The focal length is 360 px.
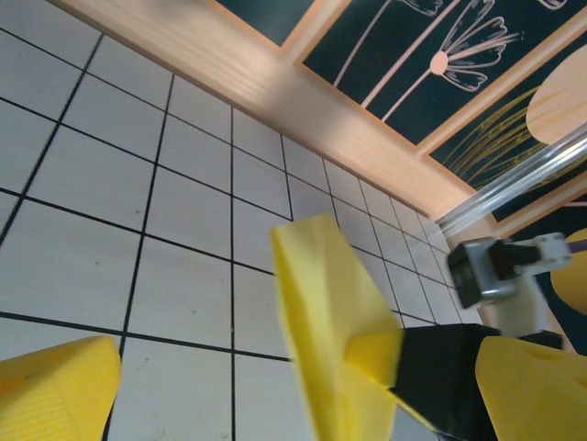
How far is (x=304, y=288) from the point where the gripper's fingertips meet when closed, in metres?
0.130

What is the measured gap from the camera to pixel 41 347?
0.246 m

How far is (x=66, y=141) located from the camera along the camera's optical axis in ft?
1.152

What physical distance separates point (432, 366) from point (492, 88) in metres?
0.639

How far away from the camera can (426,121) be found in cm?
69.9

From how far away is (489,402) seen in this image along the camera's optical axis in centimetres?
9.0

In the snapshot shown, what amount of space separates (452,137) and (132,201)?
2.087 ft

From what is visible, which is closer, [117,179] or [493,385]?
[493,385]

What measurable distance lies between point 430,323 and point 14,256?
572 millimetres

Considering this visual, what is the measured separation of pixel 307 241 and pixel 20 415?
0.600 feet

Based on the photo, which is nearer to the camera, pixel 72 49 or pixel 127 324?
pixel 127 324

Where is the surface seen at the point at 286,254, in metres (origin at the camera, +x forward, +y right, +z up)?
(0.229, -0.003, -0.020)

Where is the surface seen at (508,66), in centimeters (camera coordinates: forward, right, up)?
(63.3, 38.2, 27.5)

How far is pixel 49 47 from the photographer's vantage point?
0.406 metres

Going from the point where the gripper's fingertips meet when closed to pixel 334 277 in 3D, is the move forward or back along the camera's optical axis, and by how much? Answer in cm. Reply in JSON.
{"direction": "forward", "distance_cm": 13.9}

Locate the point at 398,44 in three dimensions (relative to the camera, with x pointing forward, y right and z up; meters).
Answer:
(0.576, 0.171, 0.284)

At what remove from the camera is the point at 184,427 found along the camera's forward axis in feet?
0.902

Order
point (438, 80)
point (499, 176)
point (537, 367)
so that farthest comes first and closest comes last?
point (499, 176), point (438, 80), point (537, 367)

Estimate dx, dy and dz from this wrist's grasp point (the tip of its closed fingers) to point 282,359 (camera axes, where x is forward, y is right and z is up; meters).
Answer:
(0.277, -0.011, -0.106)

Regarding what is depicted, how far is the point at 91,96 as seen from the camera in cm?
40.5

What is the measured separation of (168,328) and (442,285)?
58.0 cm

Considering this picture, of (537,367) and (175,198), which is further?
(175,198)

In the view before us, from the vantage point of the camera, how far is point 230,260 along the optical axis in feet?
1.316

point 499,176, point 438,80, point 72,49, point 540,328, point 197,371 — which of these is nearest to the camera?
point 540,328

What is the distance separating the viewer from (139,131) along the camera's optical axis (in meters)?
0.423

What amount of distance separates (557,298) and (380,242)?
0.390 meters

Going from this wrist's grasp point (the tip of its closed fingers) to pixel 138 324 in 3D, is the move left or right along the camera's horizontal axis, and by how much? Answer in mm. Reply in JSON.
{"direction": "left", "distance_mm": 127}
